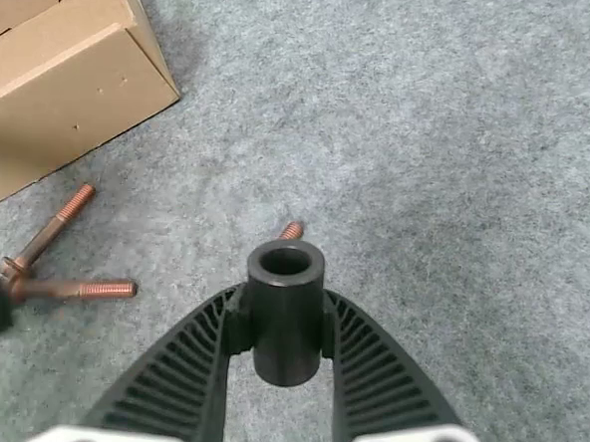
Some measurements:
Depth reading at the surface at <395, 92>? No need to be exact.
27 centimeters.
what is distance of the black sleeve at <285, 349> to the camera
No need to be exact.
12 centimeters.
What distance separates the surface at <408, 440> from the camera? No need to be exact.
7 centimeters.
